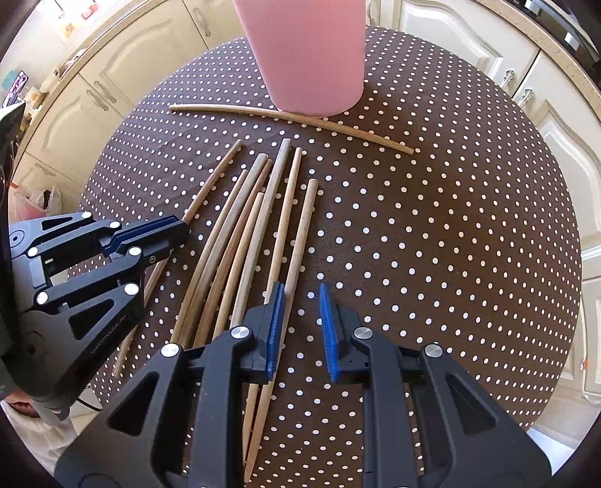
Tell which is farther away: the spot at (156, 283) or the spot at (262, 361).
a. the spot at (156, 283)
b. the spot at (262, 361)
a
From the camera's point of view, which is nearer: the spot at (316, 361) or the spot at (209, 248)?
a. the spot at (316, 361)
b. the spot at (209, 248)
a
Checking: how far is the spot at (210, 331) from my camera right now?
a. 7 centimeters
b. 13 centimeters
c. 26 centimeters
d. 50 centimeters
b
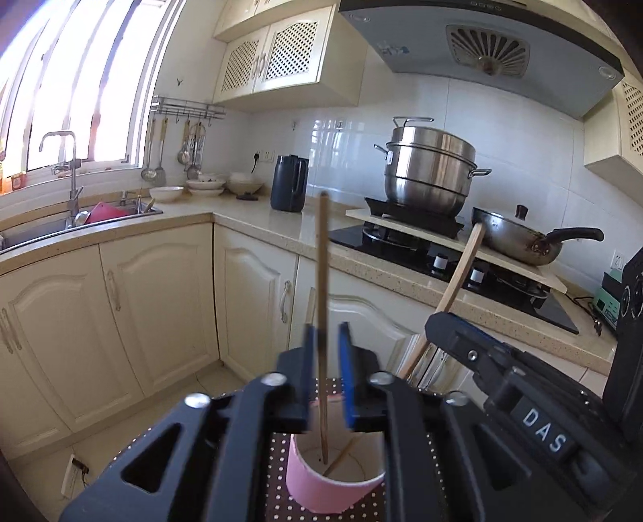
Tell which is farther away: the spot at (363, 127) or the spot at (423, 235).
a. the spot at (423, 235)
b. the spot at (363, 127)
b
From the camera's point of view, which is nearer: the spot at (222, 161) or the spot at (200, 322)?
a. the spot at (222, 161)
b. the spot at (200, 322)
b
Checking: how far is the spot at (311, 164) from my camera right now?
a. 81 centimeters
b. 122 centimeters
b
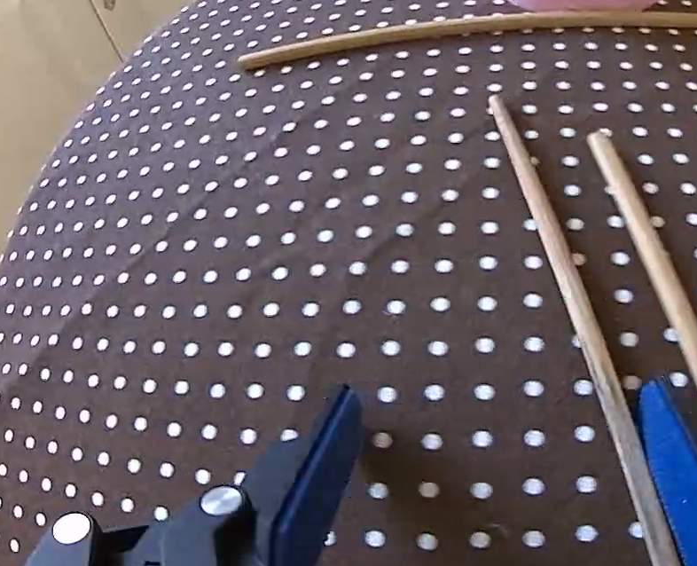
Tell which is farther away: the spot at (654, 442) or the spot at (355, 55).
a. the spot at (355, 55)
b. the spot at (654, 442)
a
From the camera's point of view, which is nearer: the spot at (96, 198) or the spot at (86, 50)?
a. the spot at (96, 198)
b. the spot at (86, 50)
a
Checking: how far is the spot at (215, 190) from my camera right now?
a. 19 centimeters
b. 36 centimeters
a
